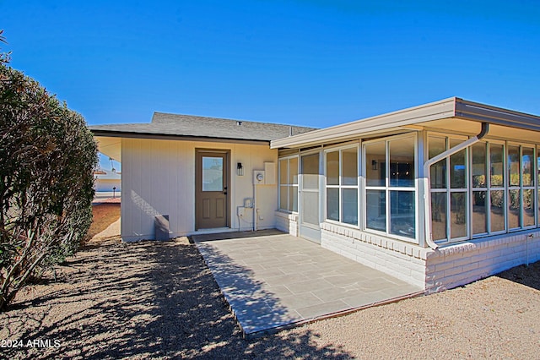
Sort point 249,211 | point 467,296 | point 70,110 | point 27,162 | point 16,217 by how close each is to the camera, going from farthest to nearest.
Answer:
1. point 249,211
2. point 70,110
3. point 467,296
4. point 16,217
5. point 27,162

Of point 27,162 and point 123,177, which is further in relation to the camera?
point 123,177

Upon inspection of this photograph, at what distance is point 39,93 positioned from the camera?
9.30ft

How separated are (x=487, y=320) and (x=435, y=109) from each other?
8.20 feet

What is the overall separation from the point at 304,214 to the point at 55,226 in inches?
201

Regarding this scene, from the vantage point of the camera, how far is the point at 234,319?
287cm

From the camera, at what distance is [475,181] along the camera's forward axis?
13.7 ft

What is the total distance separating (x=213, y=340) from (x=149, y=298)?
1.36 m

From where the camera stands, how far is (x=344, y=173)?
17.3ft

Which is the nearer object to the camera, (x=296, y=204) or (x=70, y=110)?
(x=70, y=110)

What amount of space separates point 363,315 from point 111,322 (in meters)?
2.81

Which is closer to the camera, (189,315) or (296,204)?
(189,315)

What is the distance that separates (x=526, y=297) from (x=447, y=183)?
181cm

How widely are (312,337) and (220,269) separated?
2.34m

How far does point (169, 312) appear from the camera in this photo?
299cm

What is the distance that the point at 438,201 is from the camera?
378 cm

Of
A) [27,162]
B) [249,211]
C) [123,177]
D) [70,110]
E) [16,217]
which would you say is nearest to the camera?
[27,162]

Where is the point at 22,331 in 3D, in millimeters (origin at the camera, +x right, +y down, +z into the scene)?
(-2457, 1502, 2488)

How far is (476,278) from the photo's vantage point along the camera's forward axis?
394 cm

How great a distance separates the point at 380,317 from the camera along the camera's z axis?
2.88 metres

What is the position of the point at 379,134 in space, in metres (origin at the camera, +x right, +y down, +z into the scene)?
(1.90, -0.79, 4.36)

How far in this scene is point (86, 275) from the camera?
4082 mm

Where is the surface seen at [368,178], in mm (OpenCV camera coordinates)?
(1820, -23, 4645)
